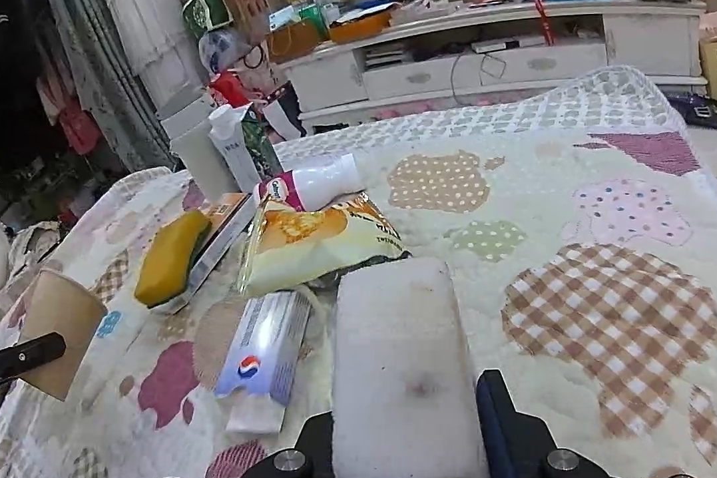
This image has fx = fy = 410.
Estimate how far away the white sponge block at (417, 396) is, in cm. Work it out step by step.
True size: about 3.2 cm
Endpoints: (332, 410), (474, 388)
Size in the image = sqrt((474 - 332)^2 + (410 - 388)^2) = 144 px
Distance from the camera = focal length * true size / size in the image = 410 * 3.2 / 144 = 9.1 cm
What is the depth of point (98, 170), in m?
2.515
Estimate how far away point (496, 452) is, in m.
0.082
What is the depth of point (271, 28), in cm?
162.2
